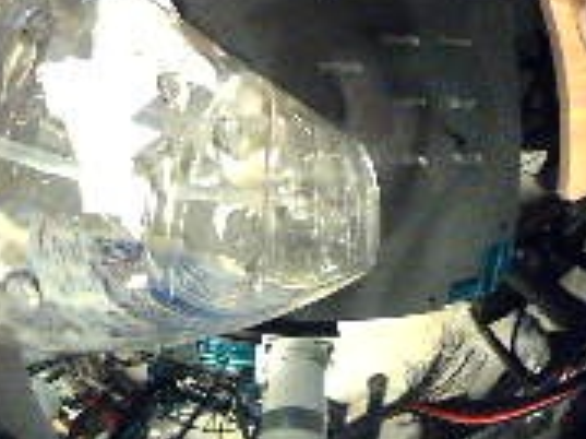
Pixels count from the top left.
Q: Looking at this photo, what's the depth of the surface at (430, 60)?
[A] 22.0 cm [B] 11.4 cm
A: [A] 22.0 cm
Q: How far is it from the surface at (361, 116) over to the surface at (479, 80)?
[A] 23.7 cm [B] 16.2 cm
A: [B] 16.2 cm
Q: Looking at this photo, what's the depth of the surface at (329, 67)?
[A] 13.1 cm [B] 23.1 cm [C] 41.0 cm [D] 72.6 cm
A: [B] 23.1 cm
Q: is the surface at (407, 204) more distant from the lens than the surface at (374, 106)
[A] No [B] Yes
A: [B] Yes
